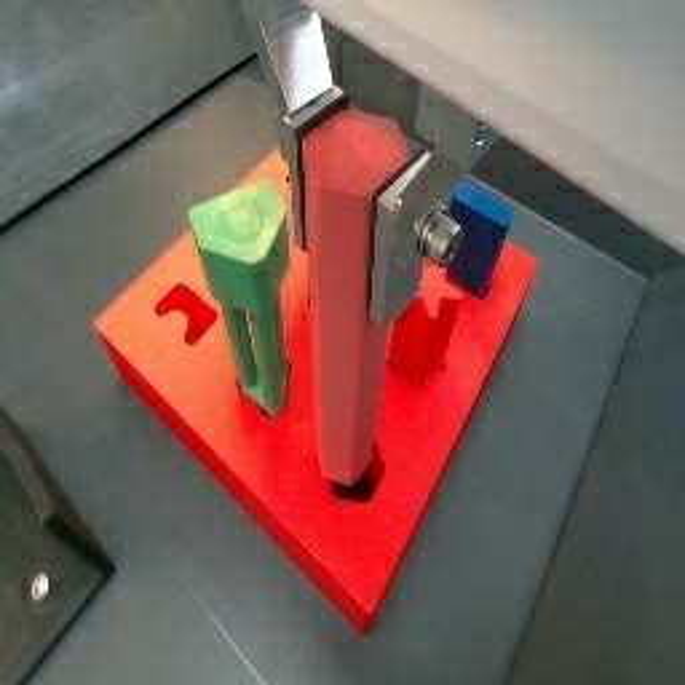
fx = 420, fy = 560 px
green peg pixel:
(247, 295)
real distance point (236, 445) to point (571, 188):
34.7 cm.
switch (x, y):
No switch in view.
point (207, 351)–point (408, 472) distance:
13.9 cm.
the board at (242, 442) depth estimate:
24.3 cm.
